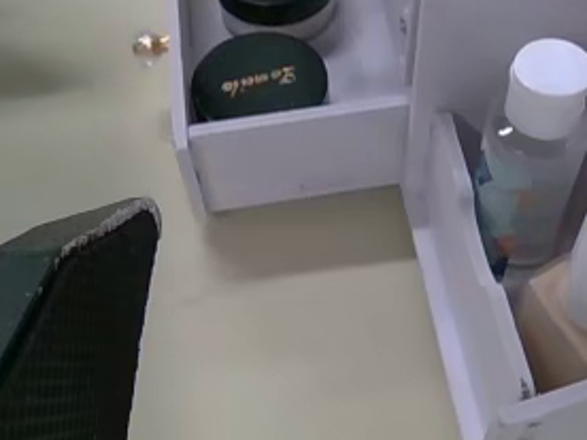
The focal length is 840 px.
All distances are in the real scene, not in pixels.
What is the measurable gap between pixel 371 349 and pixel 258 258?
6.0 centimetres

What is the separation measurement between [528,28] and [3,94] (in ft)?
0.805

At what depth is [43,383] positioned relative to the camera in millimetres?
71

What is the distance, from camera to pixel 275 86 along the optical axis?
33.7cm

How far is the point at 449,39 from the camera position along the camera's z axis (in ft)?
0.911

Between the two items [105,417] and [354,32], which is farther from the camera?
[354,32]

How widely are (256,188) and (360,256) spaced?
0.169ft

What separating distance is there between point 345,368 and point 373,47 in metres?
0.154

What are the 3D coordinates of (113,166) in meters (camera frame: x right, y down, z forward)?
(-0.077, -0.024, 0.371)

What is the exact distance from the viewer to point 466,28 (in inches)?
10.78

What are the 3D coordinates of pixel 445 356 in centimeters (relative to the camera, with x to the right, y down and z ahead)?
(5.6, 5.0, 30.6)

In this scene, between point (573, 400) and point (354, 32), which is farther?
point (354, 32)

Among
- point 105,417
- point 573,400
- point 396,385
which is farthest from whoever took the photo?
point 396,385

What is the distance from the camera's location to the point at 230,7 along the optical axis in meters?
0.380

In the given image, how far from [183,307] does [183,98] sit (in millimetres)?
81

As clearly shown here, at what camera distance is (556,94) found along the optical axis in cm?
24.1

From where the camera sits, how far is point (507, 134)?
26.2 cm

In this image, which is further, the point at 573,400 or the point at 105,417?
the point at 573,400

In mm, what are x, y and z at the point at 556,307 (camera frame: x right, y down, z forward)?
(79, 26, 247)

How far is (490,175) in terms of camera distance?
27.6 centimetres

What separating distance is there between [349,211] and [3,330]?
0.955 feet

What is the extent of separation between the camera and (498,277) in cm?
28.6

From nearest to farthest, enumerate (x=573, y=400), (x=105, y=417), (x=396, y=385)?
(x=105, y=417) → (x=573, y=400) → (x=396, y=385)
